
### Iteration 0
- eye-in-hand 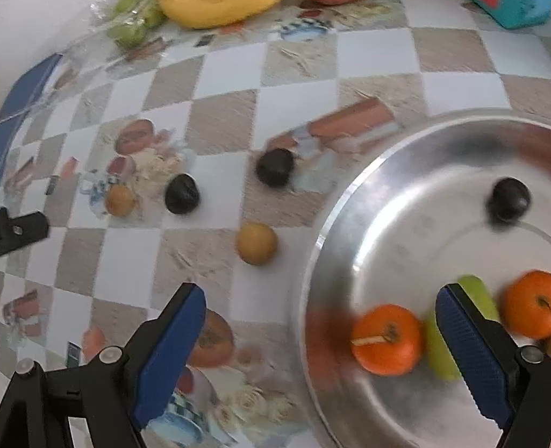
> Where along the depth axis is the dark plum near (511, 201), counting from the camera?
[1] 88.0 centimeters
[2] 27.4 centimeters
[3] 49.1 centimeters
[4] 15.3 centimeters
[4] 15.3 centimeters
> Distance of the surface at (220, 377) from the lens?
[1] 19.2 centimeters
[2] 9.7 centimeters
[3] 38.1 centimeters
[1] 19.2 centimeters
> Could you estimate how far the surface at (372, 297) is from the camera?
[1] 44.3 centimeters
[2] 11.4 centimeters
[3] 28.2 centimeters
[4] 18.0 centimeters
[4] 18.0 centimeters
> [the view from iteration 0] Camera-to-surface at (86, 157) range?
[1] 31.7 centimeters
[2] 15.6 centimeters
[1] 31.7 centimeters

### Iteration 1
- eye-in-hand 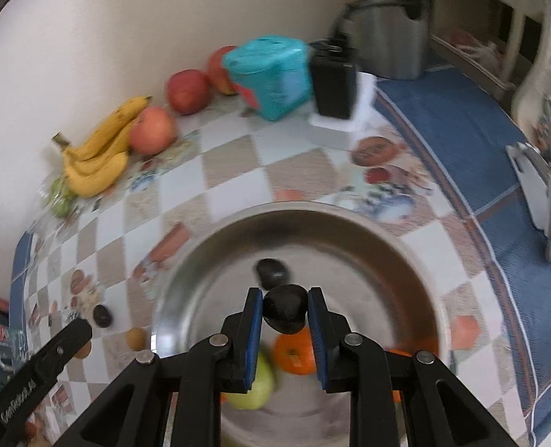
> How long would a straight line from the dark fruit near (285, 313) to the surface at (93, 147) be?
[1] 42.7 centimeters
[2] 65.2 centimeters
[1] 42.7 centimeters
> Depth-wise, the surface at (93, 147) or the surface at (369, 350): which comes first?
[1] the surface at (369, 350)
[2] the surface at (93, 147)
[1] the surface at (369, 350)

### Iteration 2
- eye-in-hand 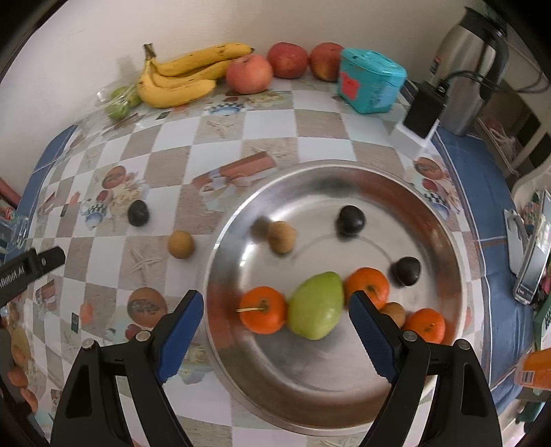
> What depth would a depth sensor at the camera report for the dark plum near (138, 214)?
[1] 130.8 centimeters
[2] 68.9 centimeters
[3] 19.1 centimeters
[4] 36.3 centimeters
[3] 19.1 centimeters
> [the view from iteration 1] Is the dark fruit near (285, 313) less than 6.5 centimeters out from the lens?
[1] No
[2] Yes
[1] No

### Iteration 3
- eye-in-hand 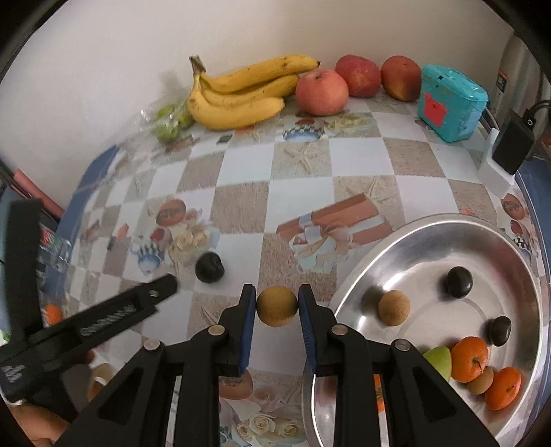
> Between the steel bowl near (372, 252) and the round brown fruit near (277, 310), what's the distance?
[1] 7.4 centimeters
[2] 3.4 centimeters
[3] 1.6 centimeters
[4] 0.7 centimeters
[1] 7.4 centimeters
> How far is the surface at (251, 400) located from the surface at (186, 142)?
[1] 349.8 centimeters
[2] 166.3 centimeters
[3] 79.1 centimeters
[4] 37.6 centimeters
[4] 37.6 centimeters
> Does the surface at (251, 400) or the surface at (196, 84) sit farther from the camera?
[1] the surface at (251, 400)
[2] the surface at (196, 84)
[2] the surface at (196, 84)
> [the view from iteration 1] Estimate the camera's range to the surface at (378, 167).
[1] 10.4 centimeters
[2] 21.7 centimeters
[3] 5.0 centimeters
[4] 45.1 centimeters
[2] 21.7 centimeters

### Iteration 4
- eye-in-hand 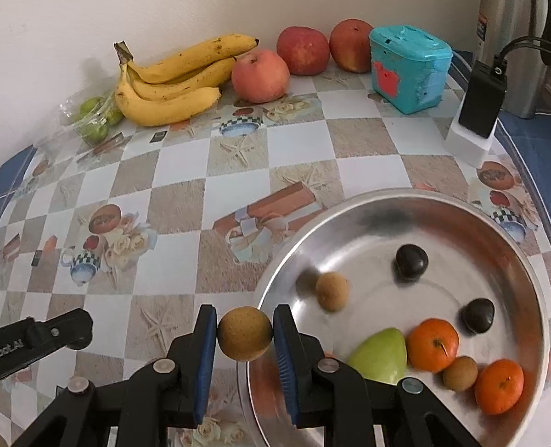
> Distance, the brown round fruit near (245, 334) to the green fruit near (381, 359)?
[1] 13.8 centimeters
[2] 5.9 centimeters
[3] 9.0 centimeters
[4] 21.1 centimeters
[3] 9.0 centimeters
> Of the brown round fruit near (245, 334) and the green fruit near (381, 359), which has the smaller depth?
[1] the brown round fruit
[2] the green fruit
[1] the brown round fruit
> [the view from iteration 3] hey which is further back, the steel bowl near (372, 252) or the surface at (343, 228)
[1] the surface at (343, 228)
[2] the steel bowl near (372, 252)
[1] the surface at (343, 228)

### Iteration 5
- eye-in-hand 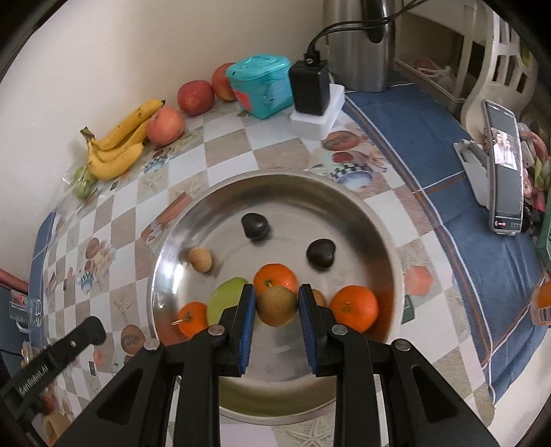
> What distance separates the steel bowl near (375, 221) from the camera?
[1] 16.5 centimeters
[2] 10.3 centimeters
[1] 16.5 centimeters
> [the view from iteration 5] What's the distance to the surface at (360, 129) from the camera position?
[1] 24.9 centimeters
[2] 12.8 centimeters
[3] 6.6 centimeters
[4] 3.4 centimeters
[1] 24.9 centimeters
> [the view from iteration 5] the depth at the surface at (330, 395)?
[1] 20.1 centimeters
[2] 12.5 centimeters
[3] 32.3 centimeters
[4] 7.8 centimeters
[2] 12.5 centimeters
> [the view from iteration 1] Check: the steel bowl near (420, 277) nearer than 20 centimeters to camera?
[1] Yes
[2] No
[1] Yes
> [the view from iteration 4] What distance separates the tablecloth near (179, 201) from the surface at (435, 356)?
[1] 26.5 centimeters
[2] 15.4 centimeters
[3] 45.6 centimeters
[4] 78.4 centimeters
[1] 26.5 centimeters
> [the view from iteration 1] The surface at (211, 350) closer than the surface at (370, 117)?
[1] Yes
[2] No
[1] Yes
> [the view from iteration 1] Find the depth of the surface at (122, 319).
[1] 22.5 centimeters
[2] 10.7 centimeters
[1] 22.5 centimeters
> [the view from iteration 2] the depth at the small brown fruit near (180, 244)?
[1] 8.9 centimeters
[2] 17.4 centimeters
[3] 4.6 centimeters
[2] 17.4 centimeters
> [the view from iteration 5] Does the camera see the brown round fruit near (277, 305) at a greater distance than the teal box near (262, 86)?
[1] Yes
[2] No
[2] No
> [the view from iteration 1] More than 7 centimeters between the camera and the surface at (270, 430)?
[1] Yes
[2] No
[1] Yes
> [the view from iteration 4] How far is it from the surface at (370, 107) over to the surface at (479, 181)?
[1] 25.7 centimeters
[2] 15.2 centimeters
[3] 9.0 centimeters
[2] 15.2 centimeters
